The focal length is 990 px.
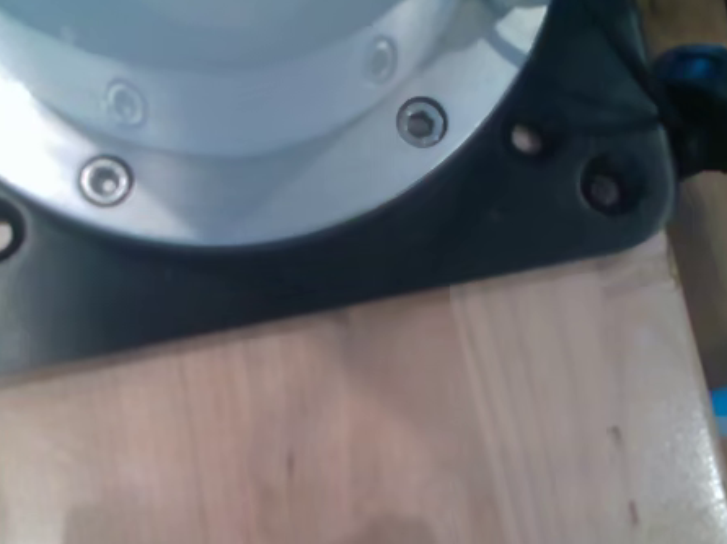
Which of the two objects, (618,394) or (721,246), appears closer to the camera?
(618,394)

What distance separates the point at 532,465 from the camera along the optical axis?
7.18 inches

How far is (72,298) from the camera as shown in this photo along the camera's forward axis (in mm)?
173

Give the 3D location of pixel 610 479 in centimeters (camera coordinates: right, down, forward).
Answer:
(4.6, 3.8, 18.3)

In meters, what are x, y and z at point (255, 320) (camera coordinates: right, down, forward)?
(-0.018, 0.008, 0.160)

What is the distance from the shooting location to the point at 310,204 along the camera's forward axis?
6.21 inches

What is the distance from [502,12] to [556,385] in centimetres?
7.2

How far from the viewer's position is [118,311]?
0.573 feet

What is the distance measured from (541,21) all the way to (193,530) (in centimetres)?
10.5

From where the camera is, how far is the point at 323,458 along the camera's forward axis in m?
0.179

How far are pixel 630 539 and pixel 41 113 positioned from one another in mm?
126

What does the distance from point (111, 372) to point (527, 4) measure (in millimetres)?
94

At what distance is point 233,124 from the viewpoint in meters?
0.118

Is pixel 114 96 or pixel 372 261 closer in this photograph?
pixel 114 96

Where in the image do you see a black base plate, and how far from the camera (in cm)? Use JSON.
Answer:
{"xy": [232, 297], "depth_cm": 16.1}

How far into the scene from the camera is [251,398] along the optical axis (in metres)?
0.179

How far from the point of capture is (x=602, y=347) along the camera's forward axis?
0.612ft

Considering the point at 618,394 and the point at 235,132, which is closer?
the point at 235,132
